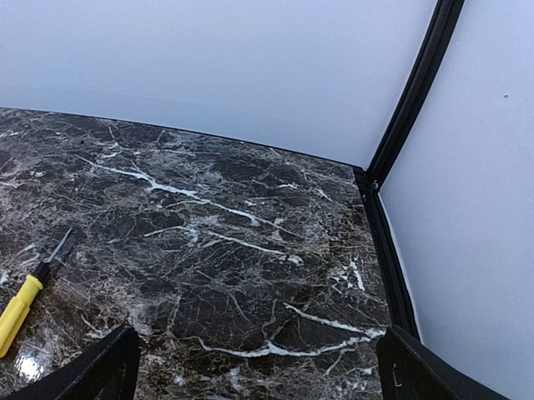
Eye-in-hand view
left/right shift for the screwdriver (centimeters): left: 20.0
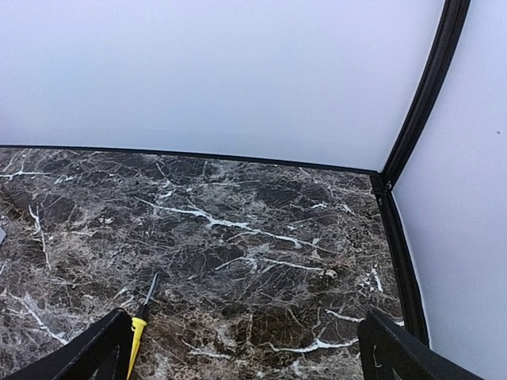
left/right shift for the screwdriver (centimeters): left: 12.7
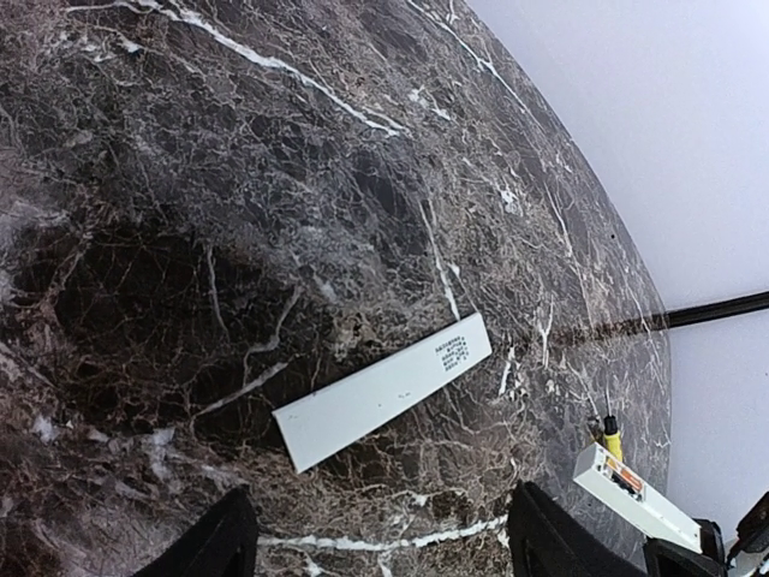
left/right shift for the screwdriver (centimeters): right: 25.0
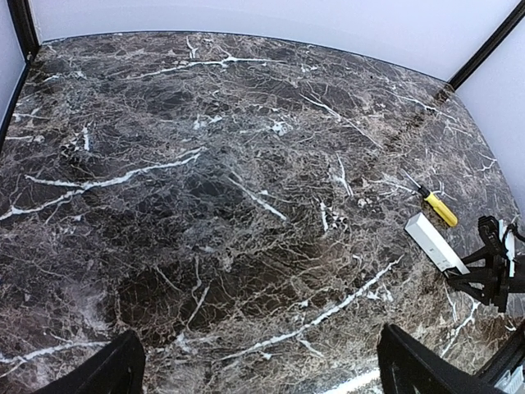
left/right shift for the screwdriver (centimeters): right: 30.4
